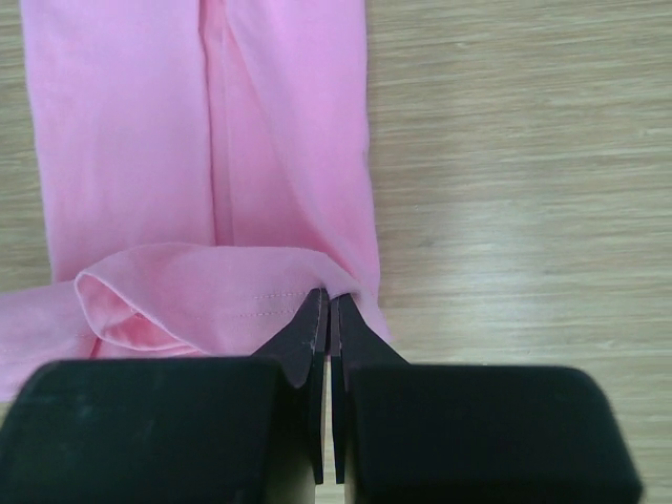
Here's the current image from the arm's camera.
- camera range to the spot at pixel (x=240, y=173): 27.5 cm.
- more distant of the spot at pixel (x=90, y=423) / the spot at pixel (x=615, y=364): The spot at pixel (x=615, y=364).
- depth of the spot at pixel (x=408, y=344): 27.8 cm.
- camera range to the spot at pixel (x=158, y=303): 16.5 cm.
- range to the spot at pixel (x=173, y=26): 27.1 cm.
